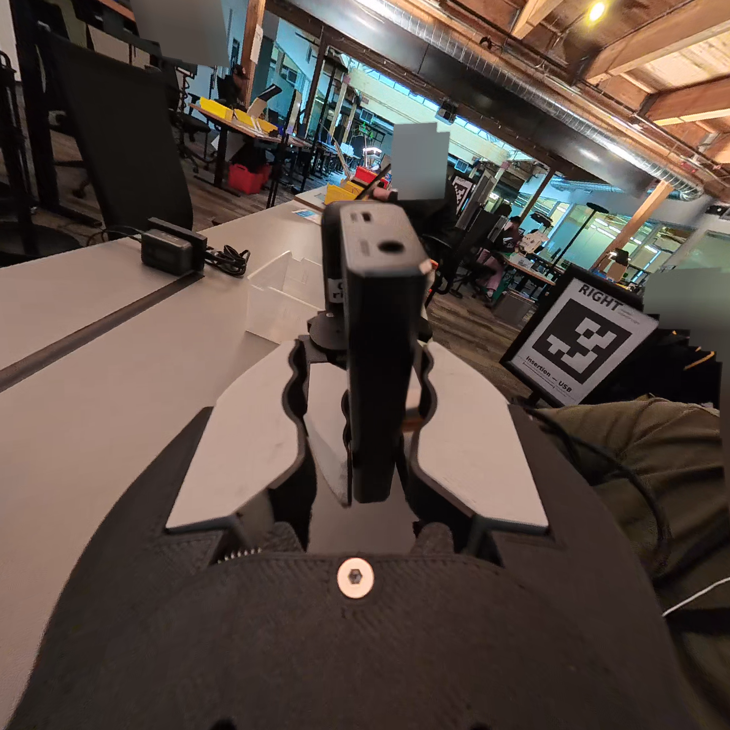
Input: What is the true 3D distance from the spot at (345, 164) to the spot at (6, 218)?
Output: 190.3 cm.
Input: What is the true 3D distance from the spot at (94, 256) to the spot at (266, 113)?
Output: 571.5 cm.
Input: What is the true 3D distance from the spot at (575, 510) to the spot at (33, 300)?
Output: 60.7 cm.
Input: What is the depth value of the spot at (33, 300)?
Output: 40.9 cm.
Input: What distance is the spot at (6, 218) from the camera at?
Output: 167.1 cm.
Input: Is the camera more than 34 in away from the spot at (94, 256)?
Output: No.
